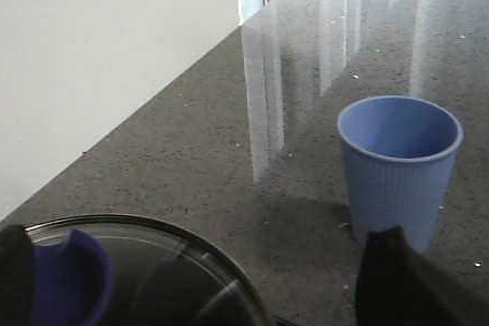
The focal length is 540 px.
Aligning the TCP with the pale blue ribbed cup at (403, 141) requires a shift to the right.
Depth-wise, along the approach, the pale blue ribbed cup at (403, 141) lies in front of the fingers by 28.8 cm.
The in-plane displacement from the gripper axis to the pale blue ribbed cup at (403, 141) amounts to 16.1 cm to the right and 9.8 cm down.
